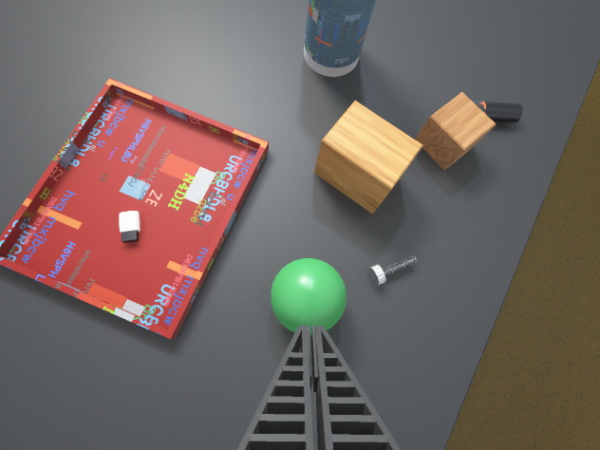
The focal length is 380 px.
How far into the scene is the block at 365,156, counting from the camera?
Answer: Relative to the camera, the block at 365,156 sits at a depth of 343 millimeters.
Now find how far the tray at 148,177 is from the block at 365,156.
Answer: The block at 365,156 and the tray at 148,177 are 220 millimeters apart.
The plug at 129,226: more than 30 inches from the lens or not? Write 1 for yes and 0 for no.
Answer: 0
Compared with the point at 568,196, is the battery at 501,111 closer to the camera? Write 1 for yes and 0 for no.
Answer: 1
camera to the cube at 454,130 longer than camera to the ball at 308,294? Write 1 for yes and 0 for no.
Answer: 1
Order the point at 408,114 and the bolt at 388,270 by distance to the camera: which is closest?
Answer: Of the point at 408,114 and the bolt at 388,270, the camera is closer to the bolt at 388,270.
